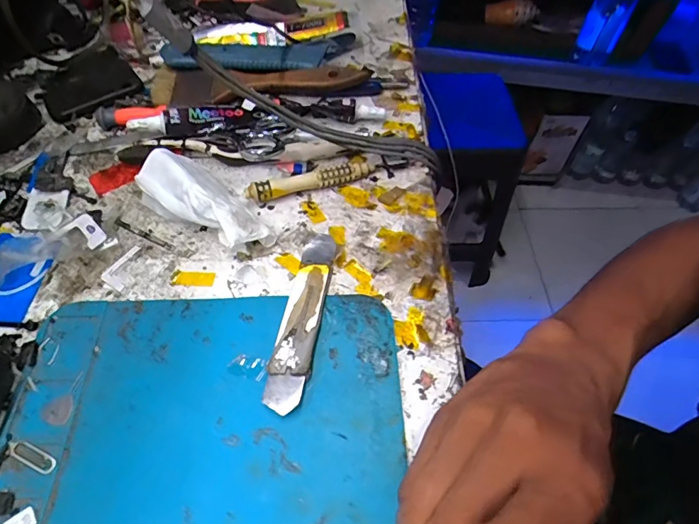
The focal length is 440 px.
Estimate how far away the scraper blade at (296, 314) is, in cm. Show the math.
Edge pixels: (329, 235), (275, 413)
Physical size across the line of sight ~ 10.7 cm
Size in the image = sqrt((329 - 275)**2 + (413 - 235)**2) = 186 px
Depth = focal length * physical size / size in the image = 440 * 10.7 / 186 = 25.3 cm
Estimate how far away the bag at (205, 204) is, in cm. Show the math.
Edge pixels: (151, 150), (268, 246)
Physical size across the line of sight ~ 9.8 cm
Size in the image = sqrt((268 - 151)**2 + (246 - 150)**2) = 151 px
Depth = focal length * physical size / size in the image = 440 * 9.8 / 151 = 28.6 cm
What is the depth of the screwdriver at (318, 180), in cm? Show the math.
Edge pixels: (245, 195), (376, 168)
Physical size across the line of sight ~ 9.3 cm
Size in the image = sqrt((376 - 245)**2 + (195 - 168)**2) = 134 px
Depth = focal length * physical size / size in the image = 440 * 9.3 / 134 = 30.5 cm
